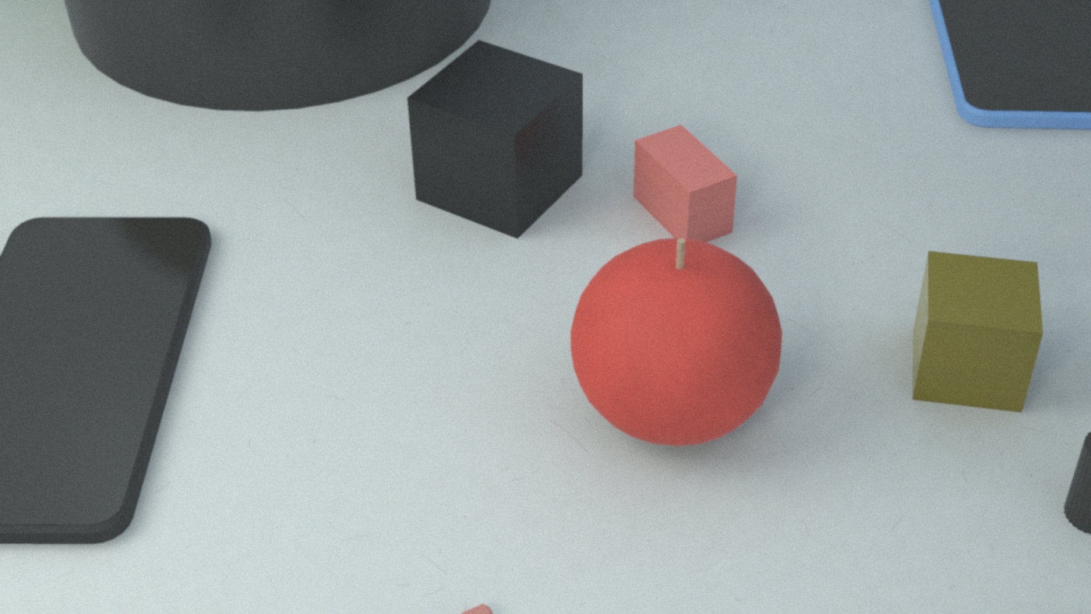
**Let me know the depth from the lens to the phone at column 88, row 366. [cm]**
51.9 cm.

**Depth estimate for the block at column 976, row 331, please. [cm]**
48.9 cm.

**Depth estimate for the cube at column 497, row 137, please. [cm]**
55.5 cm.

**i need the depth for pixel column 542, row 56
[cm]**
67.7 cm.

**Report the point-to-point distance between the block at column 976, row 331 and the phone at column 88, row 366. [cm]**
29.2 cm.

